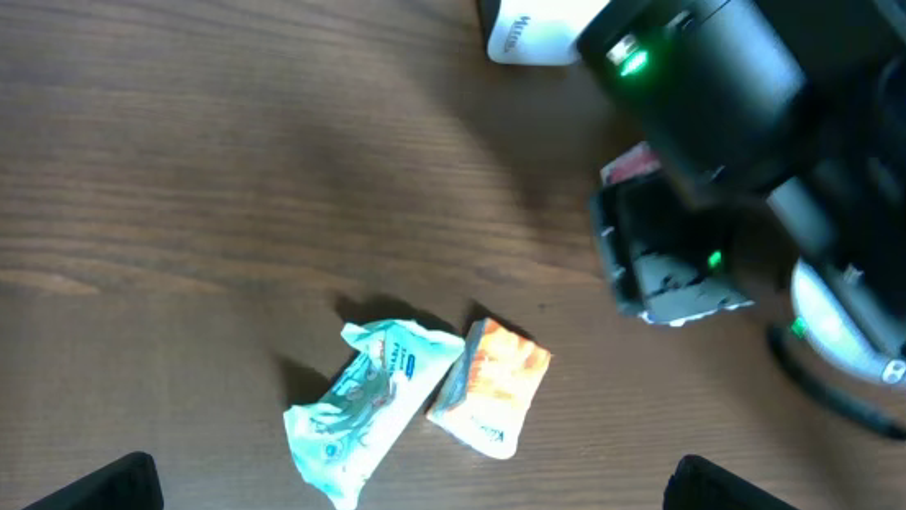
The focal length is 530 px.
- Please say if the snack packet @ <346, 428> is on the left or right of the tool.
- left
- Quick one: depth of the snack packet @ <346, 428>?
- 29.5 cm
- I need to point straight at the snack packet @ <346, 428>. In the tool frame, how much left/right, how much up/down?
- left: 3.6 cm, then down: 12.4 cm
